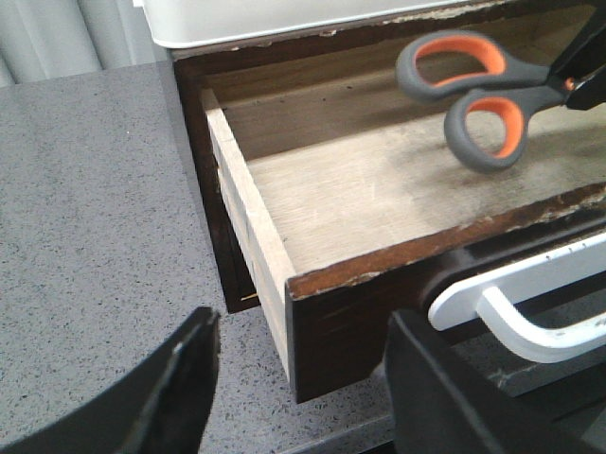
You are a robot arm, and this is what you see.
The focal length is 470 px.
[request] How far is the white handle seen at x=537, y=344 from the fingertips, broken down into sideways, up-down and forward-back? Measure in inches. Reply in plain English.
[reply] Go 3.3 in right, 1.3 in down and 1.6 in forward.
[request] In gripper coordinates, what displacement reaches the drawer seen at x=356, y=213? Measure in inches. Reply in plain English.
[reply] In the end effector's frame, the offset from the fingertips to the drawer seen at x=356, y=213 is 1.4 in right, 1.2 in down and 6.5 in forward.
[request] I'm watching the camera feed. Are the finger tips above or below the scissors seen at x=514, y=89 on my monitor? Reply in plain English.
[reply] In the image, the finger tips are below the scissors seen at x=514, y=89.
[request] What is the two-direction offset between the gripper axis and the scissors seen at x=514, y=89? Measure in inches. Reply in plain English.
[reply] I'd say 4.7 in right and 1.6 in up.
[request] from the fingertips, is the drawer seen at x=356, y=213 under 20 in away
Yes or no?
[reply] Yes.
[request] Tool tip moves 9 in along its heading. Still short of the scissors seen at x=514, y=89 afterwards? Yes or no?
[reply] No.
